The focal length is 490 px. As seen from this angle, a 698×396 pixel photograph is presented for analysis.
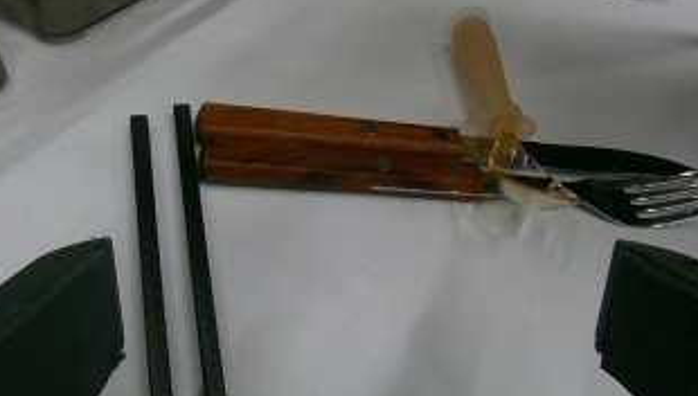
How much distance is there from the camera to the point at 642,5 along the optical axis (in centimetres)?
33.0

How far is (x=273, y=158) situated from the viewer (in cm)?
16.3

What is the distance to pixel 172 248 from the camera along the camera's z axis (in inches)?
5.68

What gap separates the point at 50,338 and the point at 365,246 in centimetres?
10.7

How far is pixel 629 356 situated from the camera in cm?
7.9

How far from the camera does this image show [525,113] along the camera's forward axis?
228mm

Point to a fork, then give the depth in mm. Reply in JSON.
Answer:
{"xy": [669, 190], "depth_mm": 199}

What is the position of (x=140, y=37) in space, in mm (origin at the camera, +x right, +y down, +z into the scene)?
(-89, -69, 207)

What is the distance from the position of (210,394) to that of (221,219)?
57 millimetres

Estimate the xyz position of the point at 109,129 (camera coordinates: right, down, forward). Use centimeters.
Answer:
(-8.6, -2.5, 17.0)

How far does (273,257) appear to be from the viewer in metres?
0.15

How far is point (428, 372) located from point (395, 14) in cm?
19.1

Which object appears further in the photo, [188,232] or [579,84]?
[579,84]

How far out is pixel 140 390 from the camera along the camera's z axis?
116 millimetres

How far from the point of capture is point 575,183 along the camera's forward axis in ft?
0.63

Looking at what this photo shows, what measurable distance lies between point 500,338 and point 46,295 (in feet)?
0.41

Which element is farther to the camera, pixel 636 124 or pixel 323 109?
pixel 636 124

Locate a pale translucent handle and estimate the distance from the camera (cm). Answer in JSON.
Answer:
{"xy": [485, 59], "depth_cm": 22.0}

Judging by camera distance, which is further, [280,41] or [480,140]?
[280,41]
